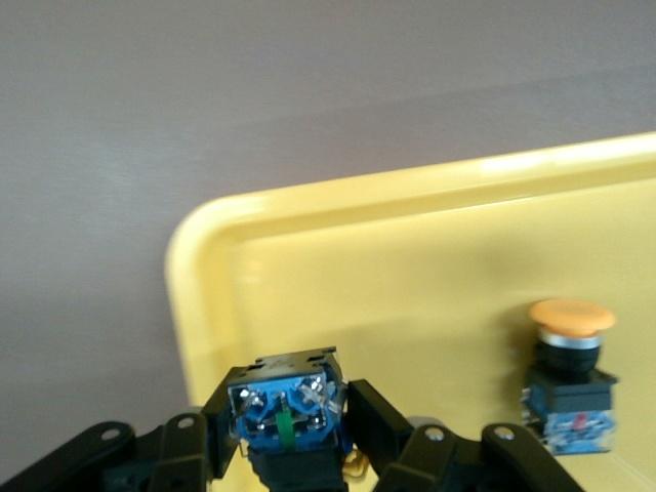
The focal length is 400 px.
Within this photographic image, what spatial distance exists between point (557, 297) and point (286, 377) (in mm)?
178

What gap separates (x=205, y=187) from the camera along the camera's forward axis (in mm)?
220

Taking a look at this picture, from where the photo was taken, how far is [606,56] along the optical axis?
0.719 feet

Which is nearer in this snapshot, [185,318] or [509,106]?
[185,318]

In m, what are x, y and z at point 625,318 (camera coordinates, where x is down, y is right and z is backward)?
(0.042, 0.174, -0.232)

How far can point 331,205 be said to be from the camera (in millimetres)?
194

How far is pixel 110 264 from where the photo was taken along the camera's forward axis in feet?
0.73

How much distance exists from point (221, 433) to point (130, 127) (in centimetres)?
17.4

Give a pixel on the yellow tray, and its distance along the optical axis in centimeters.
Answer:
[411, 277], 22.5 centimeters

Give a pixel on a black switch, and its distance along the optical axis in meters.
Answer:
(284,402), 0.128 meters

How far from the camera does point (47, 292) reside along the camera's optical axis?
0.22 metres

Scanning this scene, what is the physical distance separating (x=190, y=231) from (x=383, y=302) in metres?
0.11

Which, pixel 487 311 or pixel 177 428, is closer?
pixel 177 428

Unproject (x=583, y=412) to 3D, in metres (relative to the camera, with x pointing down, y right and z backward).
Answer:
(0.085, 0.131, -0.203)

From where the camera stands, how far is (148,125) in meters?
0.22

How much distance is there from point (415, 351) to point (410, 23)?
0.602ft

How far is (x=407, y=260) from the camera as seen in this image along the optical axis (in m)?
0.23

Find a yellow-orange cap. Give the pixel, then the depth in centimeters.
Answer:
(572, 317), 20.3 centimeters

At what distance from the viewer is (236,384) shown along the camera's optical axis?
0.13 m
